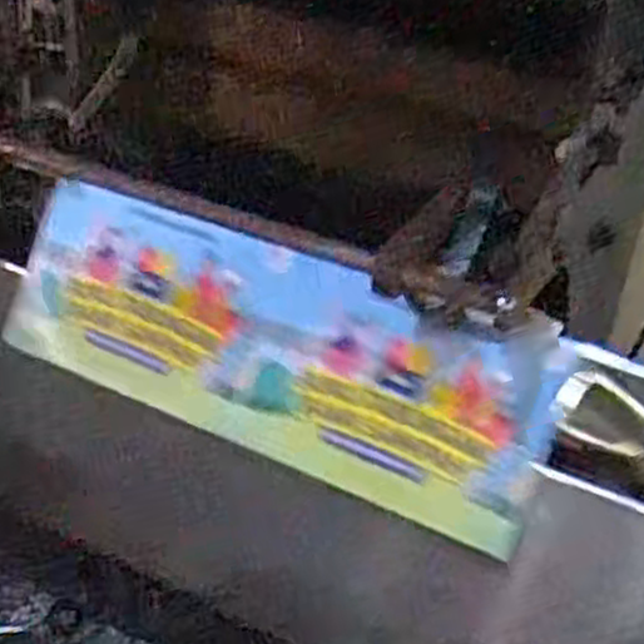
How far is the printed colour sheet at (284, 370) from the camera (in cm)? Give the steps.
Endpoints: (28, 265), (547, 451)
True span ≈ 29.4 cm
Span in the image = √((547 - 28)² + (451 - 265)²) = 551 px
Focal length ≈ 980 px
Distance = focal length · true span / span in the image = 980 · 29.4 / 551 = 52.3 cm
